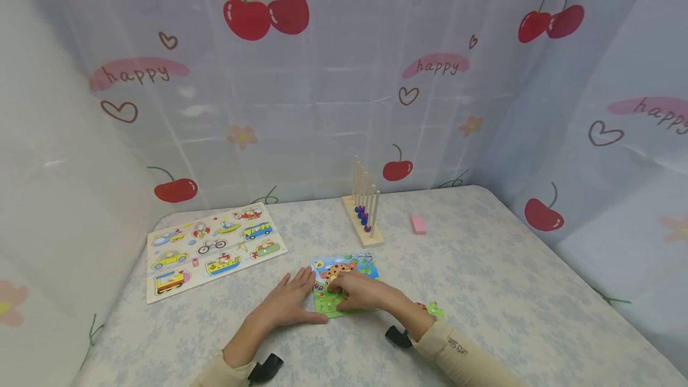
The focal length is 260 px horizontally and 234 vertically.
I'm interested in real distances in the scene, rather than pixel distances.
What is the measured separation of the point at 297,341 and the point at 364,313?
0.452ft

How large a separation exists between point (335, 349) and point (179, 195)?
57.5 centimetres

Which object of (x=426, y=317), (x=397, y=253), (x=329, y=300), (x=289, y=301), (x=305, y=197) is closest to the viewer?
(x=426, y=317)

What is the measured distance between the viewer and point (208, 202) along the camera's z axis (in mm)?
739

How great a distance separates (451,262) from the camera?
2.003 feet

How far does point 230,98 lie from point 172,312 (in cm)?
50.1

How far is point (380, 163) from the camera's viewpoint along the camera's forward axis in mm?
749

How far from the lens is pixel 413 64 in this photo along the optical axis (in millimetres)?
575

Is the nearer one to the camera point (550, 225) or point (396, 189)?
point (550, 225)

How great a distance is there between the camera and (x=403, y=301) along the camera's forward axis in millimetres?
427

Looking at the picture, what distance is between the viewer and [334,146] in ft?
2.26

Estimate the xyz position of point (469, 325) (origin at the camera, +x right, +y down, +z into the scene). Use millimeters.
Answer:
(244, 281, 491)

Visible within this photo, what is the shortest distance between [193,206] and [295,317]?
0.48 m

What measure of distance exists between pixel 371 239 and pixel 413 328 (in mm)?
265

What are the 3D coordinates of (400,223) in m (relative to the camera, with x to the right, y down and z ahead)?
(0.164, 0.091, 0.715)

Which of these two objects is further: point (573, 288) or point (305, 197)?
point (305, 197)

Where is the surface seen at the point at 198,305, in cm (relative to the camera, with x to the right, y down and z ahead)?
(-28.8, 25.1, 51.6)

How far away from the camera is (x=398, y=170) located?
30.87 inches

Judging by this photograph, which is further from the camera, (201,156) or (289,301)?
(201,156)

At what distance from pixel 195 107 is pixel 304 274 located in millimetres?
470

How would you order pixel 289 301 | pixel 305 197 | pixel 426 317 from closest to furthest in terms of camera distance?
pixel 426 317
pixel 289 301
pixel 305 197

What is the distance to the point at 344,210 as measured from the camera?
0.74 meters

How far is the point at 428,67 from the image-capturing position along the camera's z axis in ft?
1.92
